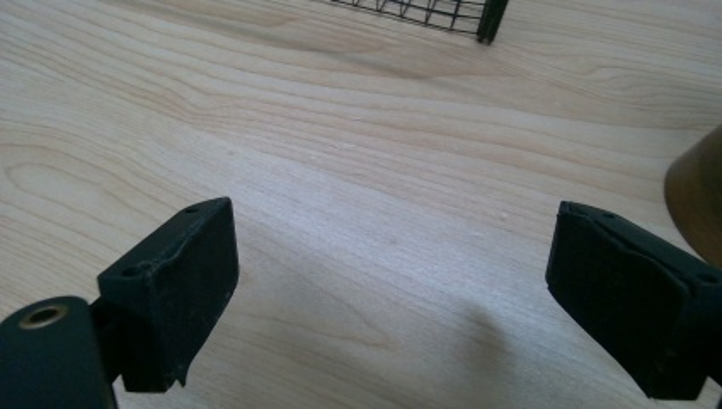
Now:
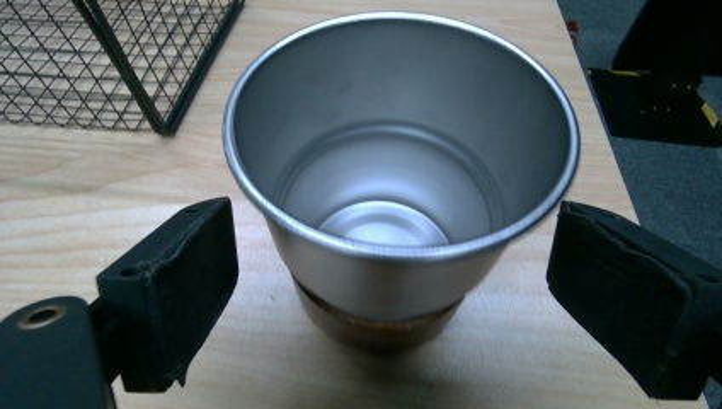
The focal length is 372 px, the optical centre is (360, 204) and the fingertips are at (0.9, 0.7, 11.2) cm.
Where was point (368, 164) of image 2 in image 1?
out of view
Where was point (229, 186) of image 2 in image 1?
[565, 104]
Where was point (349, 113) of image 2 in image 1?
out of view
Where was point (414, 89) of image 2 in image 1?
out of view
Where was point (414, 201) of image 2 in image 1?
out of view
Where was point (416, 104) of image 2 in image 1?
out of view
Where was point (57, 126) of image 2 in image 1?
[366, 12]
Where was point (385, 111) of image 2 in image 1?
out of view
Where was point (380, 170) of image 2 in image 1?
out of view
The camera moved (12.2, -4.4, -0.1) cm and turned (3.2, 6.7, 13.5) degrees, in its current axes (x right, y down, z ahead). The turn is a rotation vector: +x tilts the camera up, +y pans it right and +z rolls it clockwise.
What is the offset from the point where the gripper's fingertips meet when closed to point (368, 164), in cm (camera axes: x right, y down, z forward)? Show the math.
Match in image 1: out of view, so can't triangulate
Depth by eye: about 13.5 cm
Right of the camera = (x - centre x) * depth / focal length = (368 - 360) * 13.5 / 372 = 0.3 cm
Down from the camera = (y - centre y) * depth / focal length = (164 - 204) * 13.5 / 372 = -1.5 cm
Offset = (right, down, depth) - fingertips = (0.3, -1.5, 13.5) - (0.9, 0.7, 11.2) = (-0.6, -2.2, 2.3) cm
Between the fingers? no
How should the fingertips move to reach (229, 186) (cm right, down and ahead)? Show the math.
Match in image 1: (565, 104)
Lens distortion: small
With the camera's turn undone = (565, 104) rotated by (-3.2, -6.7, -13.5) degrees = (485, 93)
Shift in x = 485 - 229 = 256 px
Pixels from centre = 485 - 360 = 125 px
Depth = (focal length * move right - pixels from centre * move ahead) / shift = (372 * 12.2 - 125 * (-0.1)) / 256 = (4538.4 - (-12.5)) / 256 = 4550.9 / 256 = 17.8 cm
Right of the camera = (x - centre x) * depth / focal length = (229 - 360) * 17.8 / 372 = -6.3 cm
Down from the camera = (y - centre y) * depth / focal length = (186 - 204) * 17.8 / 372 = -0.9 cm
Offset = (right, down, depth) - fingertips = (-6.3, -0.9, 17.8) - (0.9, 0.7, 11.2) = (-7.2, -1.6, 6.6) cm
Between the fingers? no
